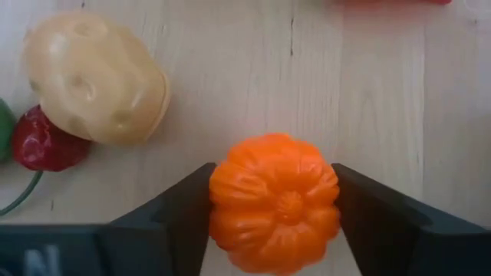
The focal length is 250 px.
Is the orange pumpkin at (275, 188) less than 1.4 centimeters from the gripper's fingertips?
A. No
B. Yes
A
